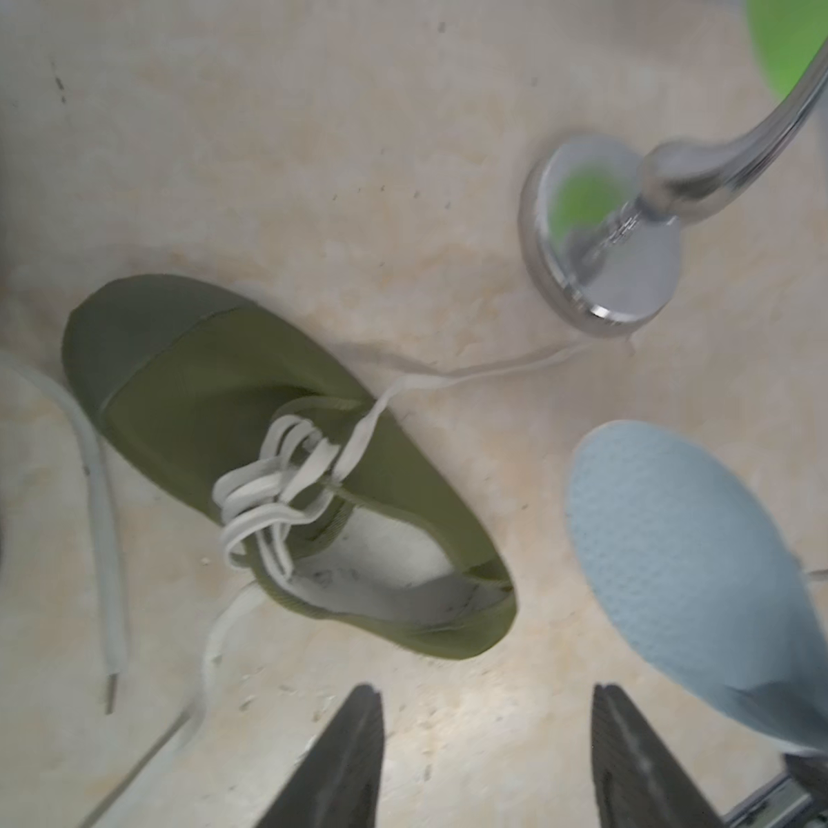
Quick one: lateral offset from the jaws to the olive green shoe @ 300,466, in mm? 77 to the left
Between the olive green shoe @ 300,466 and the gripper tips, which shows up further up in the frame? the olive green shoe @ 300,466
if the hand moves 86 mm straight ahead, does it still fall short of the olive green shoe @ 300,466 yes
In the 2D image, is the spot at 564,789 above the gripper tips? no
